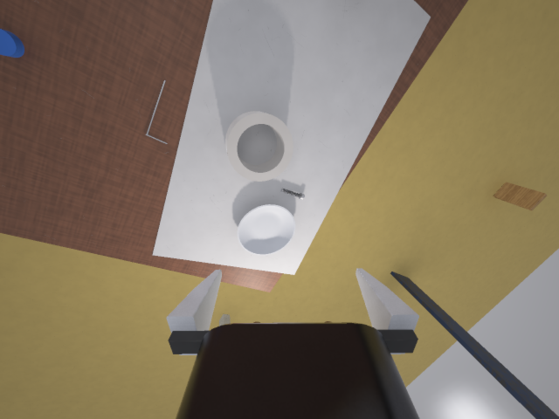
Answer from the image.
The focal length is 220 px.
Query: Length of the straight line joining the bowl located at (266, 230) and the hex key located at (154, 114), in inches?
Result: 11.2 in
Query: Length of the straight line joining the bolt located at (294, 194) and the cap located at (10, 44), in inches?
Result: 16.6 in
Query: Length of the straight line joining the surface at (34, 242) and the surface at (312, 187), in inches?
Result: 62.5 in
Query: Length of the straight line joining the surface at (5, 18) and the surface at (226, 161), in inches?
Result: 11.4 in
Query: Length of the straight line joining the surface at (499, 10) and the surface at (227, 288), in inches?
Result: 98.7 in
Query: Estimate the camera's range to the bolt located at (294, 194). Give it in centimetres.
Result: 44.1 cm
